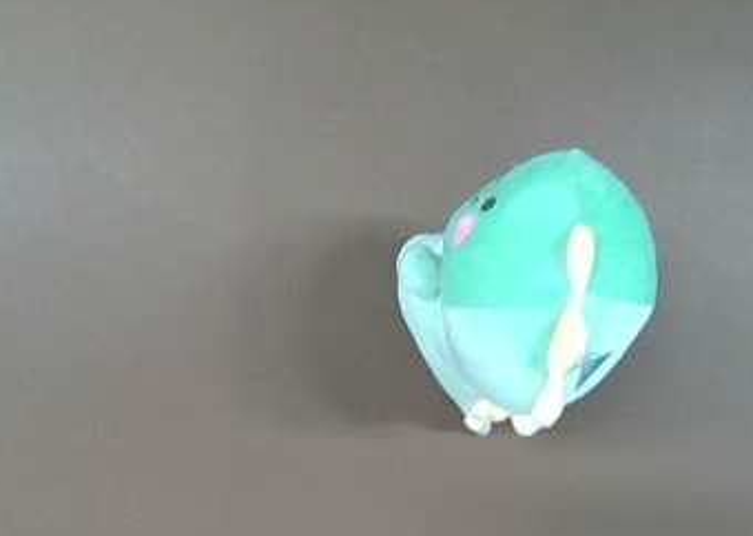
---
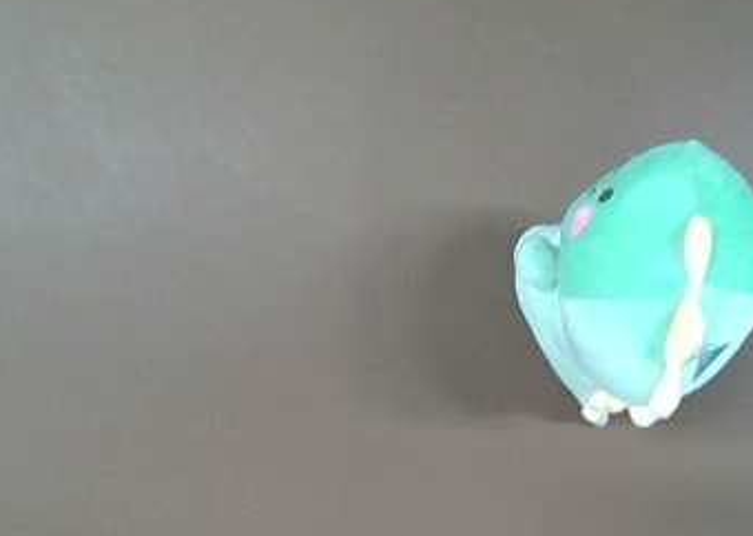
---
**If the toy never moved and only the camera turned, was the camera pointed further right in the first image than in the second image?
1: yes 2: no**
1

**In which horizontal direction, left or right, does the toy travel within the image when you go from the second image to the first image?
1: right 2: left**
2

